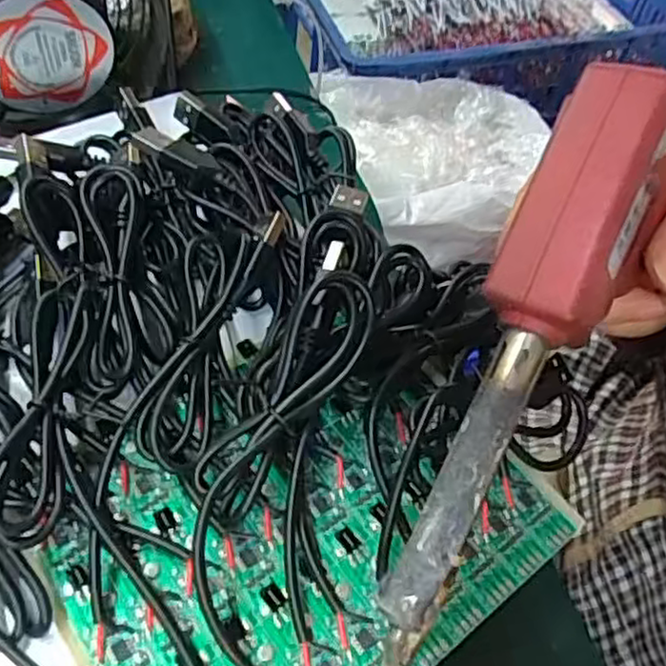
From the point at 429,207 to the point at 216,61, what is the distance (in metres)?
0.428

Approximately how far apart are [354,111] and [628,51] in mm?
517

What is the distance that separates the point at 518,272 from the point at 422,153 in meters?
0.737

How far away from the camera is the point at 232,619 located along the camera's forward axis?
20.6 cm

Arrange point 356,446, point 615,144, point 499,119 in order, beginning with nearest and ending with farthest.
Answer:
1. point 615,144
2. point 356,446
3. point 499,119

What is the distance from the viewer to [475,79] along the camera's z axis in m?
1.073

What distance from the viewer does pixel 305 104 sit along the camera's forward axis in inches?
15.79

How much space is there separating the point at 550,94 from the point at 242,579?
3.586 feet

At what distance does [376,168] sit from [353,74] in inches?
7.79

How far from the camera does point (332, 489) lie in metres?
0.230

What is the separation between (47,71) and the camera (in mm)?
320

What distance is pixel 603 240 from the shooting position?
0.182 meters

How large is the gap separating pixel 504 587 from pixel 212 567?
8.6 centimetres

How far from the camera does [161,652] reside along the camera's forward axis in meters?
0.200

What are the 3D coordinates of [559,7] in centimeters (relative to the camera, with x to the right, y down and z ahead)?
(38.6, -55.4, 116.1)

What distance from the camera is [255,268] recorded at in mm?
233

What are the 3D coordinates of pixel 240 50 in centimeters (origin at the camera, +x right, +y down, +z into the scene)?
(-5.8, -17.7, 43.5)

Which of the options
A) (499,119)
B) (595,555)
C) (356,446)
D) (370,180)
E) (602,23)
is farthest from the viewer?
(602,23)

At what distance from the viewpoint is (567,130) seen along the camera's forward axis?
19.5 centimetres

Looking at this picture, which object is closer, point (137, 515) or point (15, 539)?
point (15, 539)

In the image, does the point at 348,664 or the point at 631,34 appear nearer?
the point at 348,664

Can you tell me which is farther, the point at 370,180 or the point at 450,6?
the point at 450,6

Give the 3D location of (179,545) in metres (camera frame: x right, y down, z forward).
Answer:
(-0.045, 0.062, 0.215)
